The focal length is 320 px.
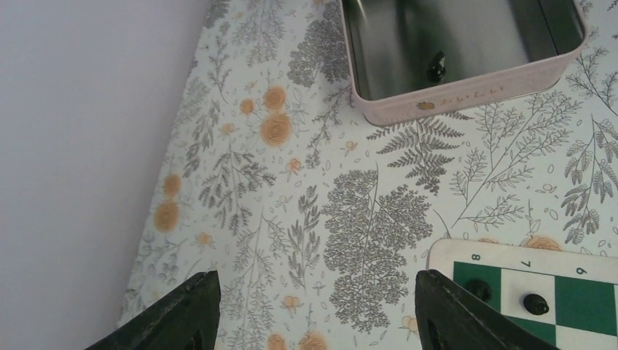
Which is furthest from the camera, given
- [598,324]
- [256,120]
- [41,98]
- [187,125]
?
[187,125]

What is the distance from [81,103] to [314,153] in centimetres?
24.6

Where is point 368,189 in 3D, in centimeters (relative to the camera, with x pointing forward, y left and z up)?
(32.0, -5.9, -1.6)

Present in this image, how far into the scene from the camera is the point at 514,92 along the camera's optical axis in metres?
0.29

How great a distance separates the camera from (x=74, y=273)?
1.114 ft

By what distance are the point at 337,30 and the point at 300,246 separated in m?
0.26

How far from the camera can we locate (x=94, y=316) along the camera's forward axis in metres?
0.37

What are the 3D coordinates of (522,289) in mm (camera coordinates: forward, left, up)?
(256, -174, -95)

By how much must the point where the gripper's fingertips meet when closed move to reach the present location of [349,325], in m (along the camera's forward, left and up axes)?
(0.201, -0.035, -0.108)

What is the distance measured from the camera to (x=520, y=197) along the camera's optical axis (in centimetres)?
27.2

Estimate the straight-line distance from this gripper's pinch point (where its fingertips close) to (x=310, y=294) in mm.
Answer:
237

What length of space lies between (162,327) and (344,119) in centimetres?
30.6

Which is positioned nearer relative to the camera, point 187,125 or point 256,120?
point 256,120

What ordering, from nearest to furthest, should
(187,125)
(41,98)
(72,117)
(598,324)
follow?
1. (598,324)
2. (41,98)
3. (72,117)
4. (187,125)

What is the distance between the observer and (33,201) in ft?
0.96

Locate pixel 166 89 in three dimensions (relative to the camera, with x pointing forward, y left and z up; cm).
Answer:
(42.3, 19.4, 11.4)

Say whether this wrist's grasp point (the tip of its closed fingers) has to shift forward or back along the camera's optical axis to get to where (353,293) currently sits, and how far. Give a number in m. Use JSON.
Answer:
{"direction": "forward", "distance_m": 0.207}

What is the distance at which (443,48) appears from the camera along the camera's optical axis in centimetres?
32.7

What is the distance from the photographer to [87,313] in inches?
14.23

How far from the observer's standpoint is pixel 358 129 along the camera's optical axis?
339 millimetres

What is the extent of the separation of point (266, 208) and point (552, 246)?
0.27m

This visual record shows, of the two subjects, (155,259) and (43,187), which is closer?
(43,187)

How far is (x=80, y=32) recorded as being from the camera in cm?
30.9

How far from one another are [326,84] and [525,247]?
0.831ft

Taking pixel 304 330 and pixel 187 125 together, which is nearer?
pixel 304 330

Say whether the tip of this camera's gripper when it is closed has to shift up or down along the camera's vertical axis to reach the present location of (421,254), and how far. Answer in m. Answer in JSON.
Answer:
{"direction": "down", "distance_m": 0.040}

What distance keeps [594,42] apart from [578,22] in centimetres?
6.5
